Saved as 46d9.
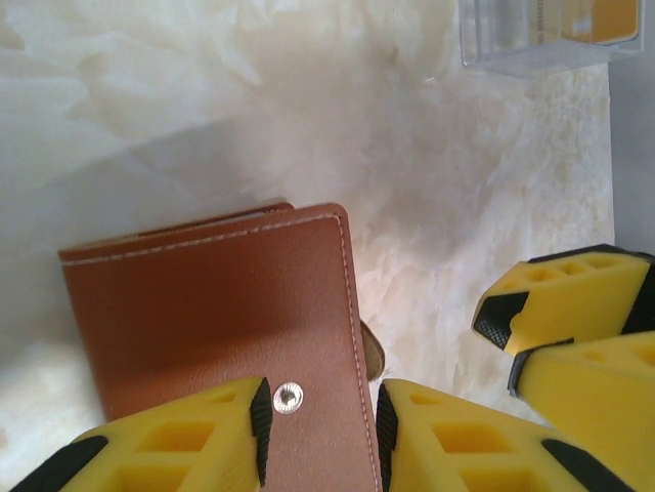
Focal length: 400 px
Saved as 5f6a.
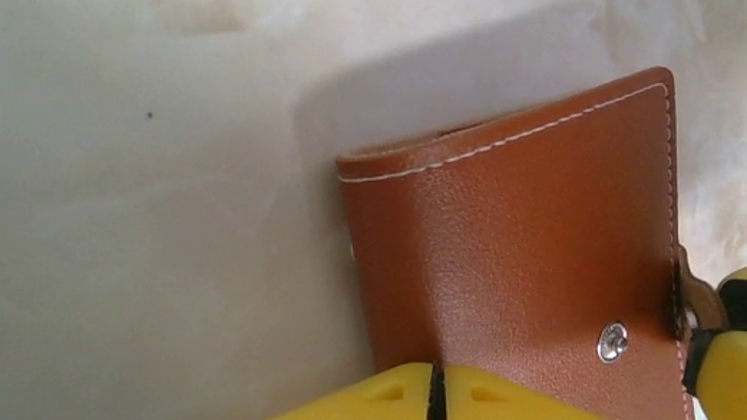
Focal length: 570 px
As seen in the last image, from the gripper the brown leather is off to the right.
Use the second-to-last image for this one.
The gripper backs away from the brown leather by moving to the right.
